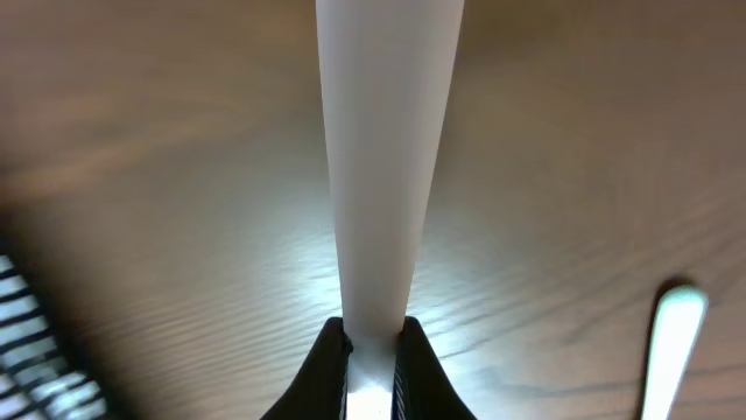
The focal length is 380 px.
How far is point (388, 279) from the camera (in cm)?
8.3
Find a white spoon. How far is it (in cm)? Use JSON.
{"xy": [682, 305], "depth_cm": 20.3}
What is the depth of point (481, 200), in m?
0.188
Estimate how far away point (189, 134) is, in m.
0.183
